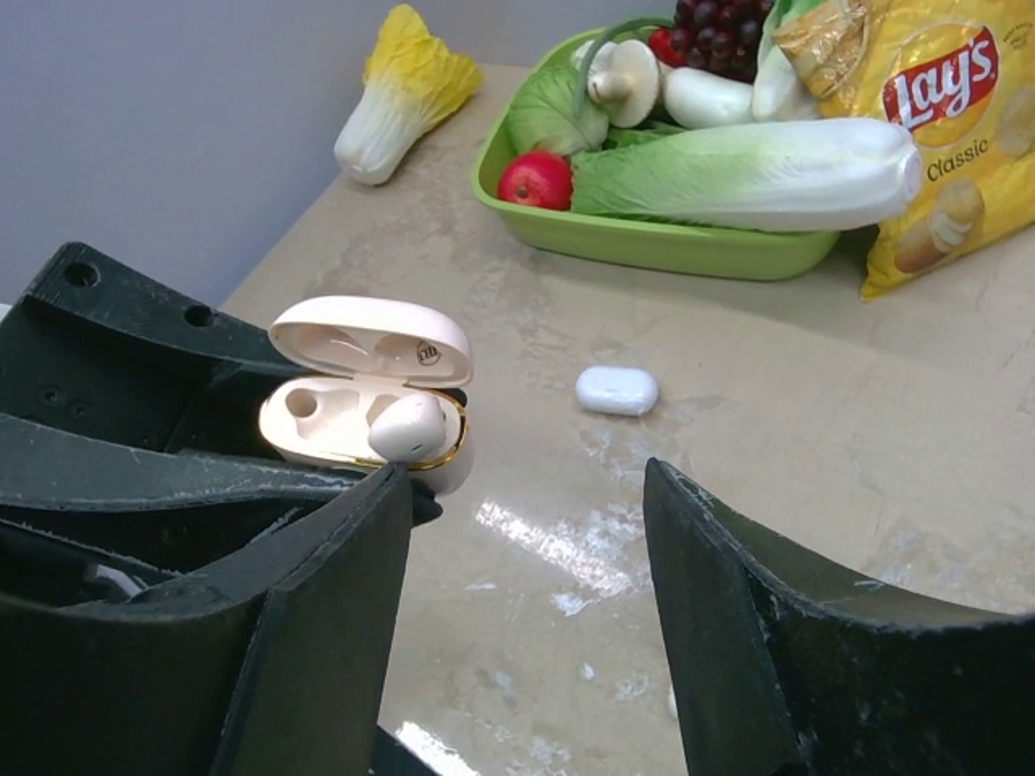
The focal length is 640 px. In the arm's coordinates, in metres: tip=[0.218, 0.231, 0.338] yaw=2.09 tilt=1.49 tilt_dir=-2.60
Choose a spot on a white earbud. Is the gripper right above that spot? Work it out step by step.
White earbud: pixel (408, 432)
Going straight down, the gripper lands at: (675, 705)
Error right in the image ≈ -0.023 m
Error up in the image ≈ 0.006 m
Image right, in the arm's axes = (cos(yaw), sin(yaw)) = (cos(2.09), sin(2.09)) = (-0.496, 0.868)
Image up, in the arm's axes = (-sin(yaw), cos(yaw)) = (-0.868, -0.496)
Move = error right · image right + error up · image up = -0.023 · (-0.496, 0.868) + 0.006 · (-0.868, -0.496) = (0.006, -0.023) m
New position = tip + move = (0.218, 0.231) + (0.006, -0.023) = (0.224, 0.208) m
Length of the move = √(0.006² + (-0.023)²) = 0.024 m
Lined up (within 0.02 m)? 0.024 ≥ 0.02, so no
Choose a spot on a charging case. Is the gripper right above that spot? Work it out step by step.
Charging case: pixel (375, 351)
Going straight down, the gripper lands at: (675, 705)
Error right in the image ≈ -0.034 m
Error up in the image ≈ 0.031 m
Image right, in the arm's axes = (cos(yaw), sin(yaw)) = (cos(2.09), sin(2.09)) = (-0.496, 0.868)
Image up, in the arm's axes = (-sin(yaw), cos(yaw)) = (-0.868, -0.496)
Move = error right · image right + error up · image up = -0.034 · (-0.496, 0.868) + 0.031 · (-0.868, -0.496) = (-0.010, -0.045) m
New position = tip + move = (0.218, 0.231) + (-0.010, -0.045) = (0.208, 0.186) m
Length of the move = √((-0.010)² + (-0.045)²) = 0.046 m
Lined up (within 0.02 m)? 0.046 ≥ 0.02, so no
